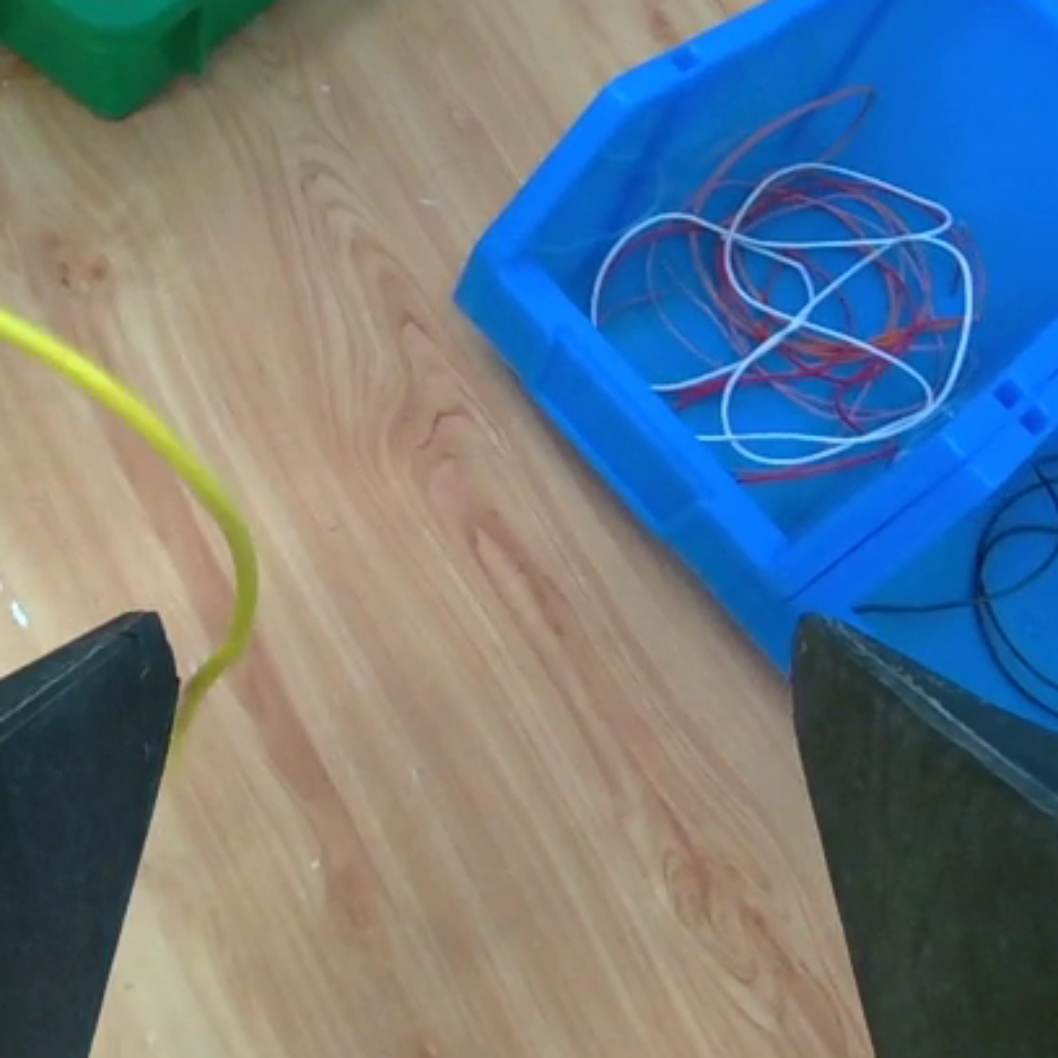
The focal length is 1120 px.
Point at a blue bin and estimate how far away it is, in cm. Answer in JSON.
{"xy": [1020, 125], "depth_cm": 44.0}
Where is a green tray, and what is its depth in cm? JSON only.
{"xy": [112, 47], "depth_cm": 36.1}
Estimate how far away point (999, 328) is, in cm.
47.5
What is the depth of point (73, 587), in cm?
34.0
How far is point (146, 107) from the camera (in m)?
0.420
